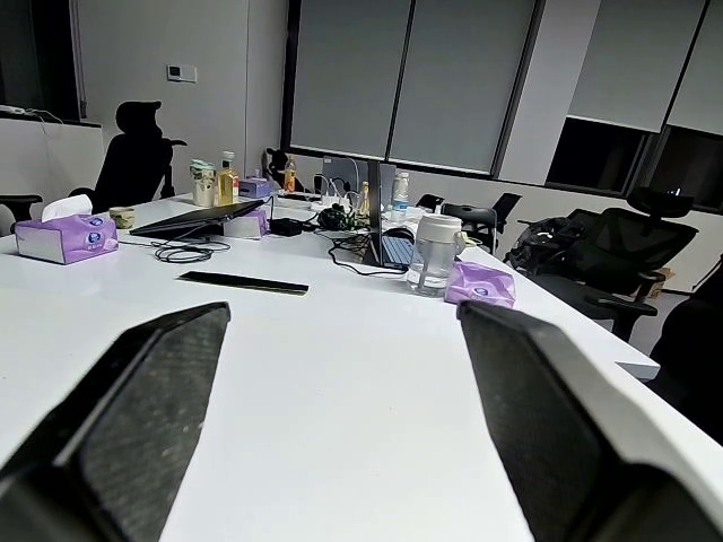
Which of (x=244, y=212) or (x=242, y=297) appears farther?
(x=244, y=212)

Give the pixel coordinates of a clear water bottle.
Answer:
(435,250)

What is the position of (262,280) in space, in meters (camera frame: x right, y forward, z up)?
(-0.164, 0.613, 0.018)

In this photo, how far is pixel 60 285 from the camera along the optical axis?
19.67 inches

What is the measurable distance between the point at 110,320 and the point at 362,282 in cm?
41.0

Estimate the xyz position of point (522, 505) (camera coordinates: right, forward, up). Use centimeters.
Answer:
(3.5, 7.0, -4.4)

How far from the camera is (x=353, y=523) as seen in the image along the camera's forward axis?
0.230m

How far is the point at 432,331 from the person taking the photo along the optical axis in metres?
0.517

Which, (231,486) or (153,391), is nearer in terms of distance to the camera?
(153,391)

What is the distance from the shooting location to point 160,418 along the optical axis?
0.222ft

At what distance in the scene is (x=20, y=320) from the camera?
1.307 ft

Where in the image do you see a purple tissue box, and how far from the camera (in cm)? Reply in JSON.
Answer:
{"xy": [64, 238], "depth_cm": 55.5}

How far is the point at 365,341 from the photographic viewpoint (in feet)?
1.520

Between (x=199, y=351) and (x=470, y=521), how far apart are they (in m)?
0.247

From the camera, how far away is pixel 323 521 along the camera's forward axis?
0.228m

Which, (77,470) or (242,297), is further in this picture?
(242,297)

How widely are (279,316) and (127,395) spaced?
1.463 feet

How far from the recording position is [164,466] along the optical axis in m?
0.068

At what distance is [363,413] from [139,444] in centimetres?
28.7
